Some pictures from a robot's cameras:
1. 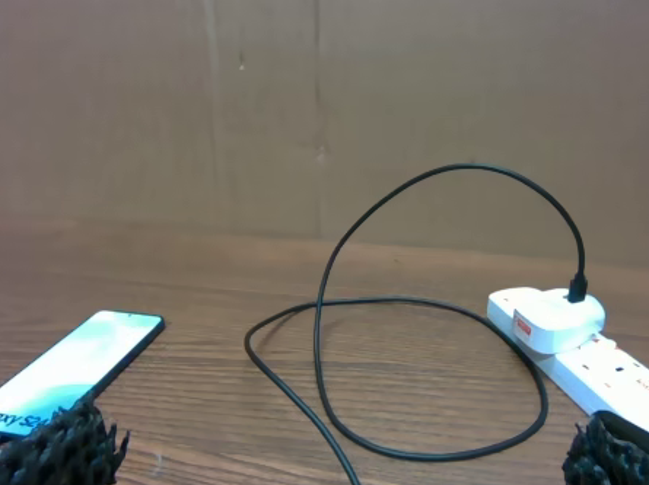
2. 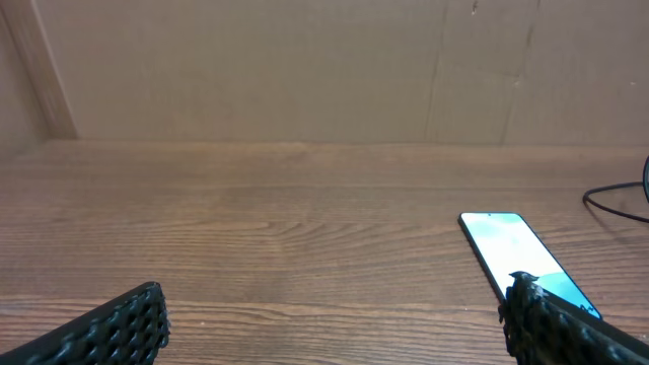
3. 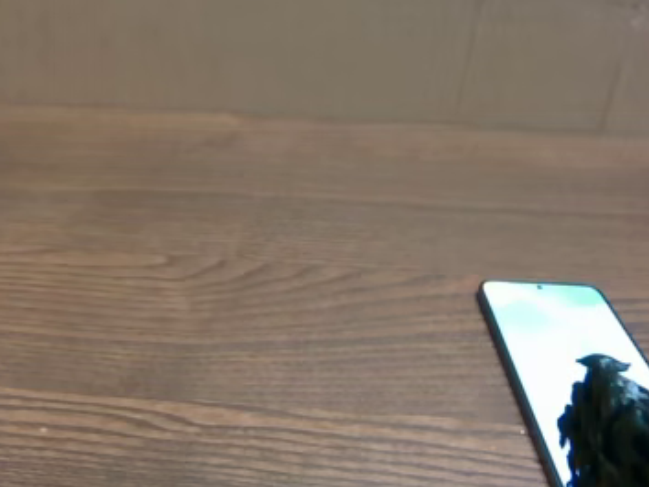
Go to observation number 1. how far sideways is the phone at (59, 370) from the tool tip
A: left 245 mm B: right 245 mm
A
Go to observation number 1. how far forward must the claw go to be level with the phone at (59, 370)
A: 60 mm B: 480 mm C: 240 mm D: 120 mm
C
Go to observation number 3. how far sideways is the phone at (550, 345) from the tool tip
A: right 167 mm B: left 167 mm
A
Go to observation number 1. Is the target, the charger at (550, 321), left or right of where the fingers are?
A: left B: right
B
